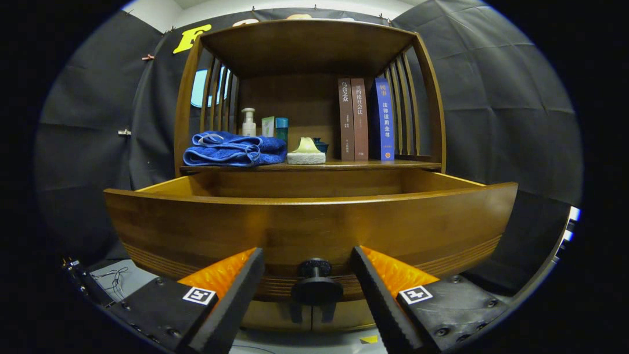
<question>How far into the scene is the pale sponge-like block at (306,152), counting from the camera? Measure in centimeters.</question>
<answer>34.7 cm</answer>
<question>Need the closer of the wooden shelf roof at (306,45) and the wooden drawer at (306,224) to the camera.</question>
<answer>the wooden drawer</answer>
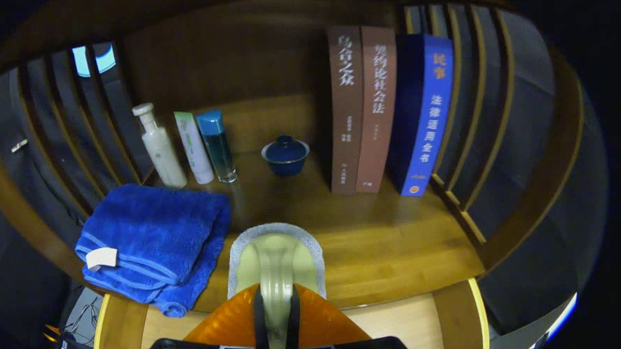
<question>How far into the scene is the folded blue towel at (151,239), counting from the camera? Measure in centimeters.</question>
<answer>19.3 cm</answer>
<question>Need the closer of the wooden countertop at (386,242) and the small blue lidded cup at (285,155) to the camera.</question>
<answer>the wooden countertop</answer>
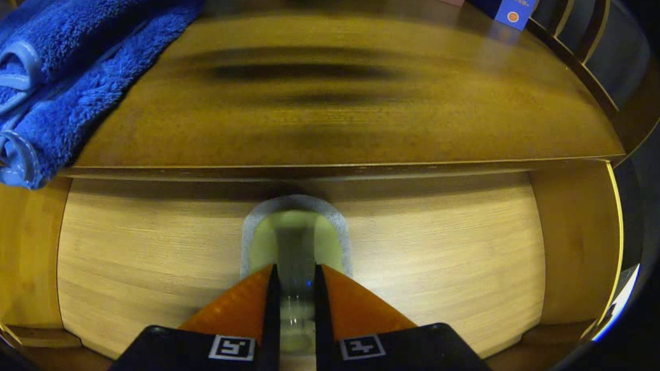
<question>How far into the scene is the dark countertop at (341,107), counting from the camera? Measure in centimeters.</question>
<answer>9.5 cm</answer>
